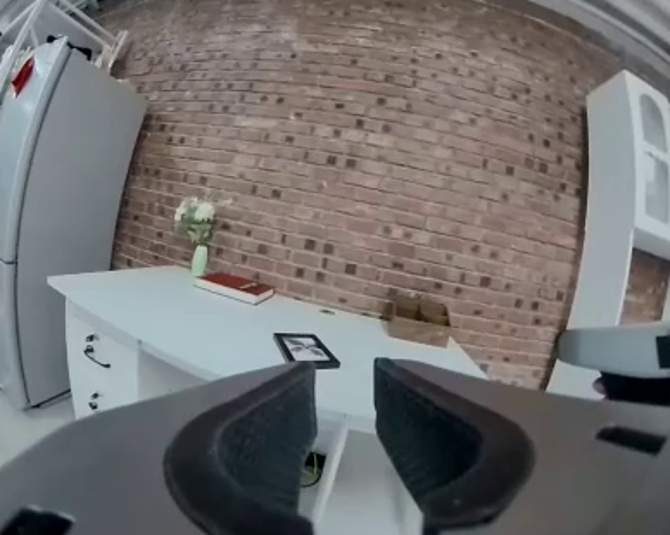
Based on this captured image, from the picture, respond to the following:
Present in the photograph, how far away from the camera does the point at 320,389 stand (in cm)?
46.0

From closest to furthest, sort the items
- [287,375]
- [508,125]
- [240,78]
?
[287,375]
[508,125]
[240,78]

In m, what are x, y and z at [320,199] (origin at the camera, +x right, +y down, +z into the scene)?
(-0.059, -0.269, 1.001)

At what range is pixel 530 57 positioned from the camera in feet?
2.693

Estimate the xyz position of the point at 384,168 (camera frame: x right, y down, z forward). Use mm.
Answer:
(192, -389, 960)

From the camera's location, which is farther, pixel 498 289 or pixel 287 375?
pixel 498 289

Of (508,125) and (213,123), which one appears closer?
(508,125)

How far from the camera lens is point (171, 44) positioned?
3.344 ft

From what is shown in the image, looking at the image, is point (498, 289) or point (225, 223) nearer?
point (498, 289)

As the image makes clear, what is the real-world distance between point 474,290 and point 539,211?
1.467 ft

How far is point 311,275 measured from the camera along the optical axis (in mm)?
1029

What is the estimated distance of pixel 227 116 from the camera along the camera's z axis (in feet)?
3.339

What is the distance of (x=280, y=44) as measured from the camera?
0.956m

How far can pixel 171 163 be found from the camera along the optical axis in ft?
3.507

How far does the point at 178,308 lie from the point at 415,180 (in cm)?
91.6

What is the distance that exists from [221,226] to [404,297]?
804 mm

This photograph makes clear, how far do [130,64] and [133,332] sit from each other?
167.8 cm

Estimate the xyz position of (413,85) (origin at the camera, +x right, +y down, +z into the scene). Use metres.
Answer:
(0.329, -0.763, 0.911)

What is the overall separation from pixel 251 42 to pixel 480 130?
115.6cm

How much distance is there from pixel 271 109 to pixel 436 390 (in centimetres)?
120.4

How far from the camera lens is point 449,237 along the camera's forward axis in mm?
952

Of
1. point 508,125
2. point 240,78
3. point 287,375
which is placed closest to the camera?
point 287,375

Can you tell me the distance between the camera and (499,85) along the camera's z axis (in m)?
0.861
